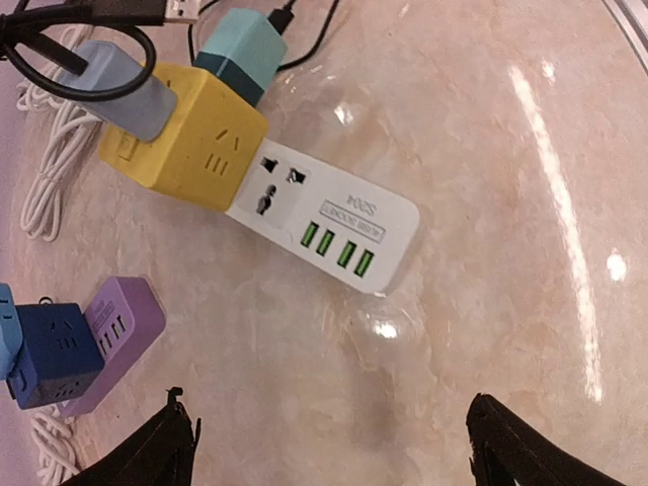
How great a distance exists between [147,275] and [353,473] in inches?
7.96

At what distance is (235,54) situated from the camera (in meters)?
0.155

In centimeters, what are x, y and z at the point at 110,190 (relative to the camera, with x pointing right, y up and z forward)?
(-19.5, 4.8, 28.3)

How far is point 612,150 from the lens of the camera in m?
0.156

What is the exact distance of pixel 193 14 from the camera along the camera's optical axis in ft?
0.362

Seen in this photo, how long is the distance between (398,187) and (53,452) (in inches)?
15.62

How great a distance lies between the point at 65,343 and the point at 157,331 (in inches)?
2.78

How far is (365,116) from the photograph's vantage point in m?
0.209

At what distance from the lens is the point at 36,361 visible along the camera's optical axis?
16.8 cm

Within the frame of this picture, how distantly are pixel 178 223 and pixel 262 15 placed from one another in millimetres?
156

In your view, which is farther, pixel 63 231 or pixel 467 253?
pixel 63 231

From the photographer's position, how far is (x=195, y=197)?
167 millimetres

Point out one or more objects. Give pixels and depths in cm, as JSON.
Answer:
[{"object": "grey-blue plug", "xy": [116, 76], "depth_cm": 10.7}, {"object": "purple adapter", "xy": [110, 339], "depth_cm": 21.9}]

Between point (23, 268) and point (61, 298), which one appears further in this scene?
point (23, 268)

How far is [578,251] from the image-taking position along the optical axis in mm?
158

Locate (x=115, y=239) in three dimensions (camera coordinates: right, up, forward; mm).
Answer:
(-179, 4, 271)

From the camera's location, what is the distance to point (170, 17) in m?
0.103

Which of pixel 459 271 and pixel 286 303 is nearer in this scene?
pixel 459 271
